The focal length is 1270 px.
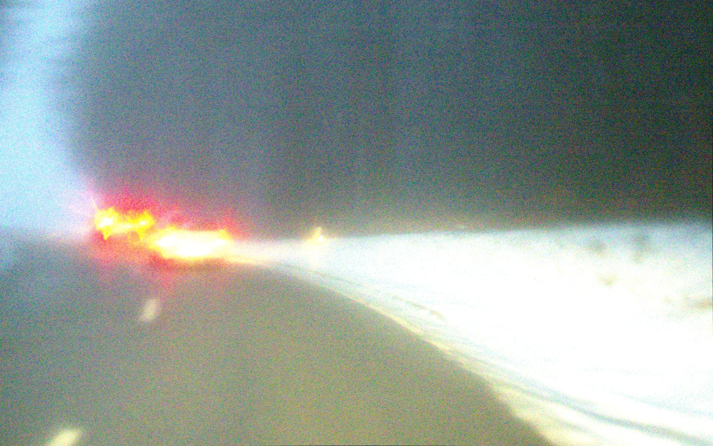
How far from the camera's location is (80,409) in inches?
346

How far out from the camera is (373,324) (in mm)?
16211

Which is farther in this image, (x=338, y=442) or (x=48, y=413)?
(x=48, y=413)

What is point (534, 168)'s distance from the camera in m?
28.8

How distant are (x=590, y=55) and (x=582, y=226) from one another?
10.8 feet

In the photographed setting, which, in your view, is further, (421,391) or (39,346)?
(39,346)

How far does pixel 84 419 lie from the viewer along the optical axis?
848 cm

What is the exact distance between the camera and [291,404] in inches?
367

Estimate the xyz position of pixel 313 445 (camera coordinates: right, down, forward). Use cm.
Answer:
(-25, 138, 779)

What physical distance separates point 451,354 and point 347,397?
11.1 ft

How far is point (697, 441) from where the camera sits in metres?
8.41

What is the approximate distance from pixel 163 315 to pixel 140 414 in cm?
820

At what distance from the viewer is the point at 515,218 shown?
94.8 ft

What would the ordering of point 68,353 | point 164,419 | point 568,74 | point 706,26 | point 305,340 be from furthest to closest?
point 568,74, point 706,26, point 305,340, point 68,353, point 164,419

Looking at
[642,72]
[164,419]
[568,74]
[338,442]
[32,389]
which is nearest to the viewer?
[338,442]

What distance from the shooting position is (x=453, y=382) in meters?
10.6

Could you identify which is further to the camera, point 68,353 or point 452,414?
point 68,353

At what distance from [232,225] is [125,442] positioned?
2200cm

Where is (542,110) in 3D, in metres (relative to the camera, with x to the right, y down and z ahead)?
(4.31, -2.46, 29.06)

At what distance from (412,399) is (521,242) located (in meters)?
13.9

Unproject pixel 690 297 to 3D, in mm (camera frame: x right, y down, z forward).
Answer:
(3769, 875, 14271)

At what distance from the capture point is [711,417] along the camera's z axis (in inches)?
359

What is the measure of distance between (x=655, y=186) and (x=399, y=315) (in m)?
5.83
